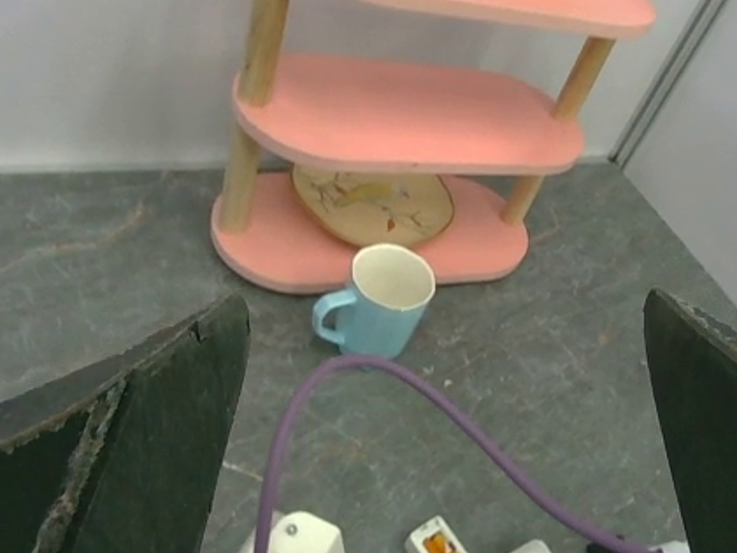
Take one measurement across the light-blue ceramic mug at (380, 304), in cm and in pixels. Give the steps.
Physical size ≈ 7.4 cm
Edges: (348, 283), (414, 327)
Apparent size = √((414 - 348)² + (327 - 283)²) = 79 px
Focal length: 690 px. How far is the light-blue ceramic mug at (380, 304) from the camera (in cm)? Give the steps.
Depth = focal length · physical size / apparent size = 690 · 7.4 / 79 = 64.6 cm
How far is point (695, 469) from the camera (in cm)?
11.6
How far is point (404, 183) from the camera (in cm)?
87.0
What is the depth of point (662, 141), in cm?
114.5
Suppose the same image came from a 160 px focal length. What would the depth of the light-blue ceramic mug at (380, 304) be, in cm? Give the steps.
Depth = focal length · physical size / apparent size = 160 · 7.4 / 79 = 15.0 cm
